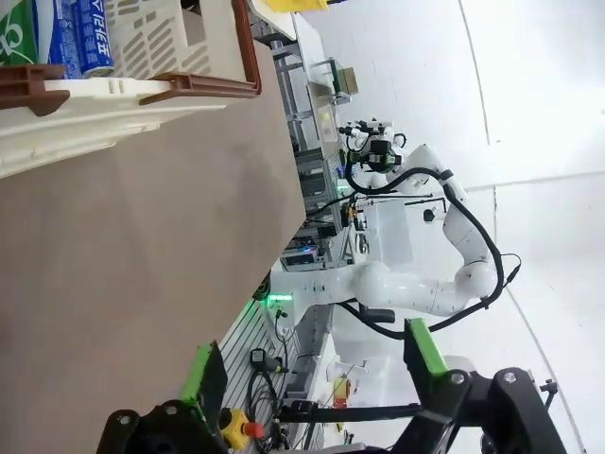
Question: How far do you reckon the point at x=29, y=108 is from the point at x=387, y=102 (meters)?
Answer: 4.47 m.

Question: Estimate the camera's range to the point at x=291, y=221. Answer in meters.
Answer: 1.01 m.

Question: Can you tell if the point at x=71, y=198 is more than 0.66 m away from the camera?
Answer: No.

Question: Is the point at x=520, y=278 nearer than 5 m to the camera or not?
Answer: Yes.

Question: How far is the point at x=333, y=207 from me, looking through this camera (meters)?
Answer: 2.71 m.

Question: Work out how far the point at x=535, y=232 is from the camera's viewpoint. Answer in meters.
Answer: 4.01 m.

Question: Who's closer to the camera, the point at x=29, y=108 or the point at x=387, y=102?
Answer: The point at x=29, y=108.

